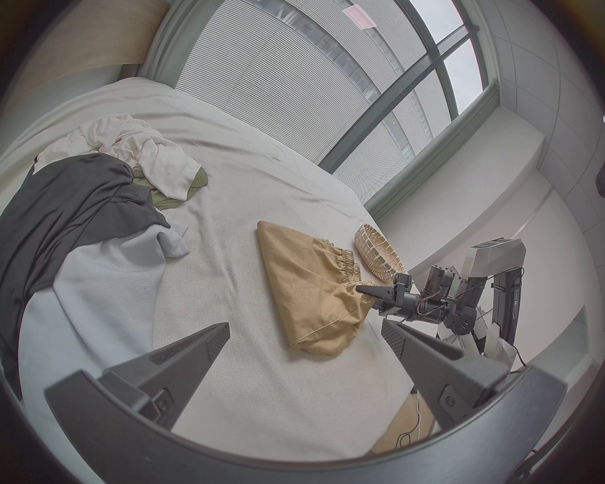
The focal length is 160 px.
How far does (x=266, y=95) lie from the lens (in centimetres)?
85.7

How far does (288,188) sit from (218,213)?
312mm

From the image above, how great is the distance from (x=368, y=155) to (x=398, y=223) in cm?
94.9

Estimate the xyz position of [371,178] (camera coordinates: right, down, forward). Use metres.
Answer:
(0.738, -0.680, 1.590)

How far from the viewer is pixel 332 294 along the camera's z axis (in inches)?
11.46

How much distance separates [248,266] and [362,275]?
1.226 ft

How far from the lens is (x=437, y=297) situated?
0.272 m

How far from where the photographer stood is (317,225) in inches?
20.89

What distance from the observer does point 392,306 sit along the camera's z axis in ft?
0.953

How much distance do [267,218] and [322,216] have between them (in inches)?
10.54

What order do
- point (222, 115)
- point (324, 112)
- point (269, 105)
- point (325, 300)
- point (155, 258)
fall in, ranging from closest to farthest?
point (155, 258) < point (325, 300) < point (222, 115) < point (269, 105) < point (324, 112)

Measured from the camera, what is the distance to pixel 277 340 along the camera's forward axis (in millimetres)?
217

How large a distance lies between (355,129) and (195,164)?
1.401m

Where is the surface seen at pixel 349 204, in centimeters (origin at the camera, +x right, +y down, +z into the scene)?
(31.2, -24.4, 102.5)

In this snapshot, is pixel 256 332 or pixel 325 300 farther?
pixel 325 300

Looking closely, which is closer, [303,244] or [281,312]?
[281,312]

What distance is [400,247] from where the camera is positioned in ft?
5.934

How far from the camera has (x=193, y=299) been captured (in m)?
0.179

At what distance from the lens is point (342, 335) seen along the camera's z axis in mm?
270

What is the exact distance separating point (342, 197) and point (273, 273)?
91.9 centimetres

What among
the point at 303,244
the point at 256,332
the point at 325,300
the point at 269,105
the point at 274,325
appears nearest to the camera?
the point at 256,332

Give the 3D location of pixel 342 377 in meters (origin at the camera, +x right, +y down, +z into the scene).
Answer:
(0.073, 0.240, 0.233)

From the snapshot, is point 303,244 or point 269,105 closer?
point 303,244
